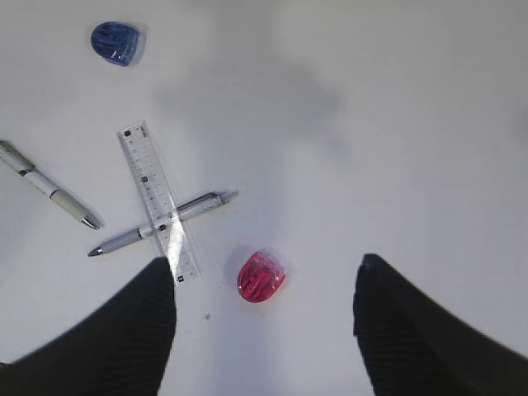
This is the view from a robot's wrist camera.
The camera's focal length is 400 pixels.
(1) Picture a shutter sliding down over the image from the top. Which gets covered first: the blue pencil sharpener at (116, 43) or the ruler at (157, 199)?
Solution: the blue pencil sharpener
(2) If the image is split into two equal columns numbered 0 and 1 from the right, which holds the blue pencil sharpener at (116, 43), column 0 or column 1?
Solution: column 1
